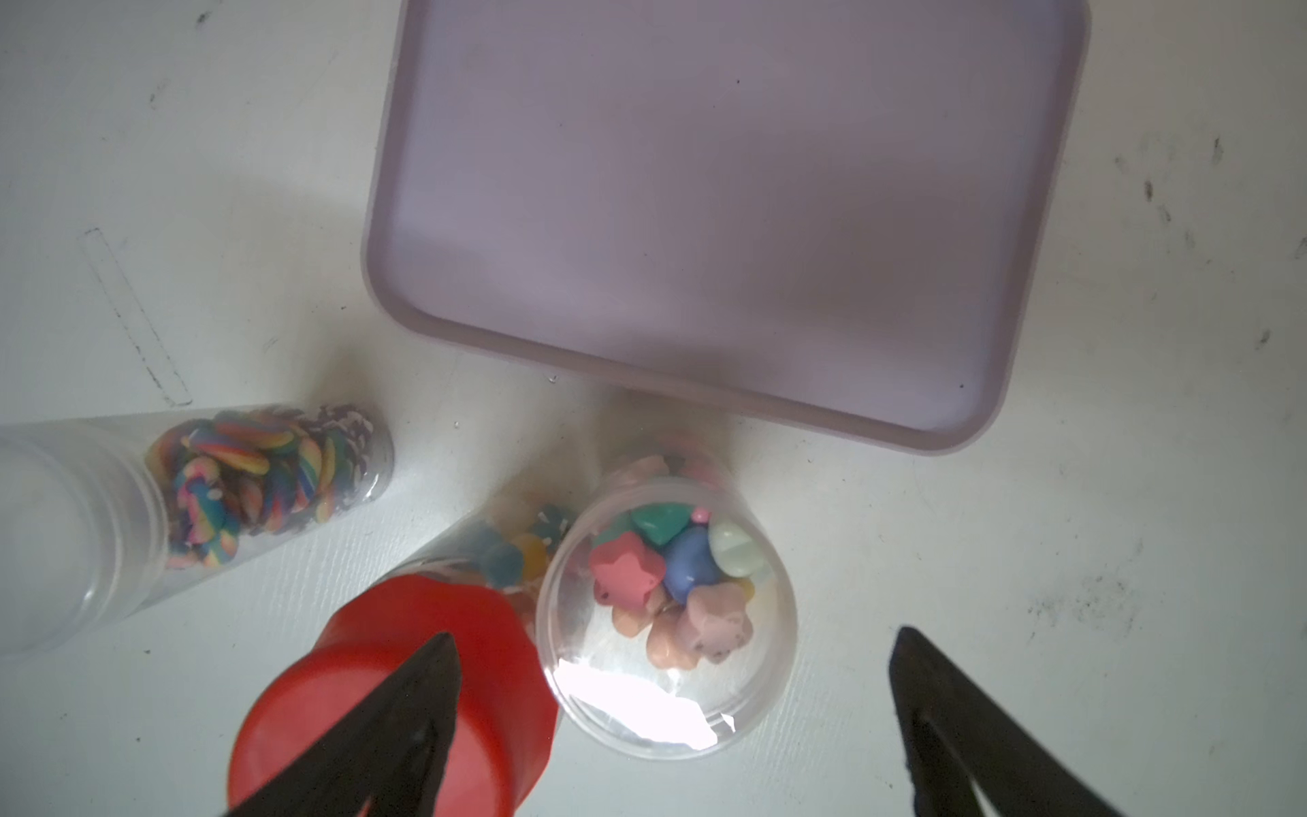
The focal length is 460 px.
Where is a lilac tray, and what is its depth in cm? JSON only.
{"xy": [719, 202], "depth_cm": 21.9}
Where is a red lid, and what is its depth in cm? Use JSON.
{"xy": [410, 608], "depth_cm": 11.6}
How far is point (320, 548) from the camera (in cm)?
23.2
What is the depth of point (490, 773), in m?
0.10
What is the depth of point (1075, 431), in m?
0.23
